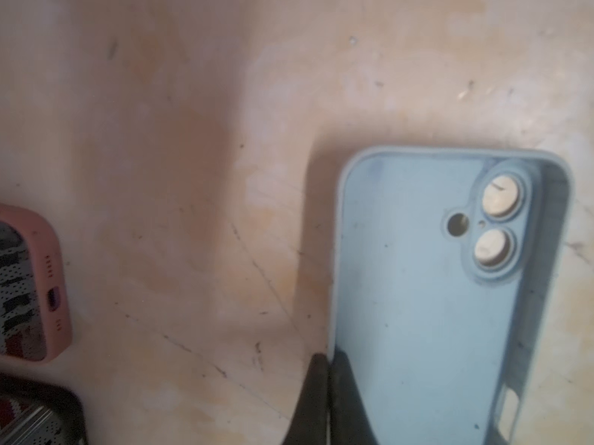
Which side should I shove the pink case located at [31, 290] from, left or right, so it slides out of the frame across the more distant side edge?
Left.

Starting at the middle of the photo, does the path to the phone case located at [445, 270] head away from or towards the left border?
Away from.

